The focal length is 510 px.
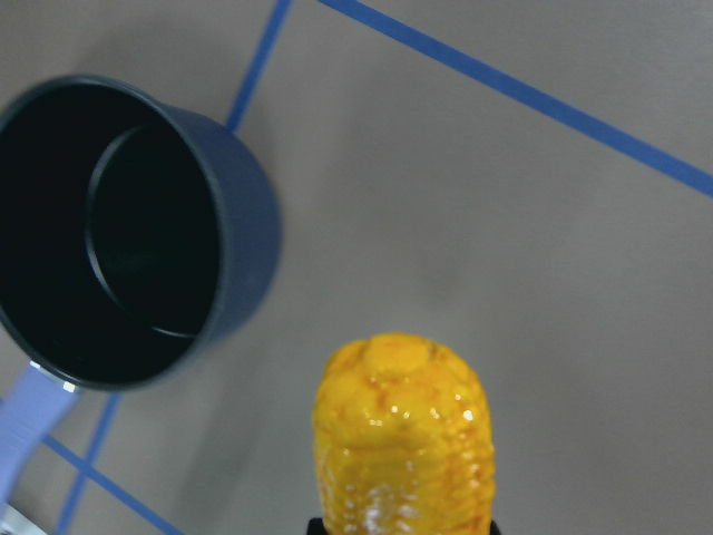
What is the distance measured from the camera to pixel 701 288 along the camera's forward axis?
0.953 feet

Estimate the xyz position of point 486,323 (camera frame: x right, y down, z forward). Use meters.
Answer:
(0.081, 0.037, 0.323)

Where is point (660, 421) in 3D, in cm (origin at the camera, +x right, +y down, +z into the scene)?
(18.1, 9.3, 30.5)

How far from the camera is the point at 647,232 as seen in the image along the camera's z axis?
11.55 inches

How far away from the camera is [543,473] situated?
1.072 ft

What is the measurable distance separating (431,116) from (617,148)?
0.11 m

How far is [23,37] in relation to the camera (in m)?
0.38

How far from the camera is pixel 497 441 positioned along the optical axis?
1.090 feet

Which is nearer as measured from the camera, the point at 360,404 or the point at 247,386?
the point at 360,404

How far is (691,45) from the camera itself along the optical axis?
276mm

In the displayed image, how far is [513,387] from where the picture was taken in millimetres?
325

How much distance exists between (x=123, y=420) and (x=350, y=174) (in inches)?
10.50

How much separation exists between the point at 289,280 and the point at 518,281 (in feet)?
0.49

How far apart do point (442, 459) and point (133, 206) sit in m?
0.28

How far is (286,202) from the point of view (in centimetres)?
34.6

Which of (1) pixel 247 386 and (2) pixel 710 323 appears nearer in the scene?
(2) pixel 710 323

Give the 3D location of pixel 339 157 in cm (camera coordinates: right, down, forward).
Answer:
(-1.1, -7.0, 33.3)

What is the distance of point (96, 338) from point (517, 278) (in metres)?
0.27

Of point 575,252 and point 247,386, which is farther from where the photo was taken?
point 247,386

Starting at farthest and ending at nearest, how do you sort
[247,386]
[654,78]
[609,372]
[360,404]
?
1. [247,386]
2. [609,372]
3. [654,78]
4. [360,404]

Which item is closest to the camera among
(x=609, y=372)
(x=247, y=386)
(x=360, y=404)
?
(x=360, y=404)

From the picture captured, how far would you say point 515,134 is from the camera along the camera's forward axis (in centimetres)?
30.4

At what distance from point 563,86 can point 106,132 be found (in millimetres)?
279
